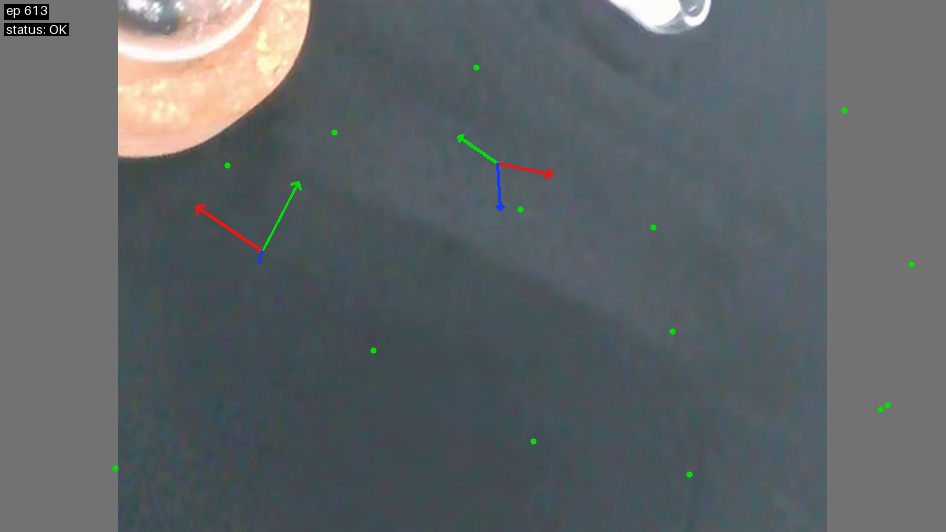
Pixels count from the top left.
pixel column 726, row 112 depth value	38.0 centimeters
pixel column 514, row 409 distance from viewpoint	30.5 centimeters
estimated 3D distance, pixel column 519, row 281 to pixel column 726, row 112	12.2 centimeters
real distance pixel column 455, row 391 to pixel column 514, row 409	2.2 centimeters
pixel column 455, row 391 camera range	29.5 centimeters
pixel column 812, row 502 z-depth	37.6 centimeters
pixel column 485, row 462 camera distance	29.7 centimeters
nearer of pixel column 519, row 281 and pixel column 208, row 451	pixel column 208, row 451
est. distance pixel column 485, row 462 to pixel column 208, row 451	8.3 centimeters
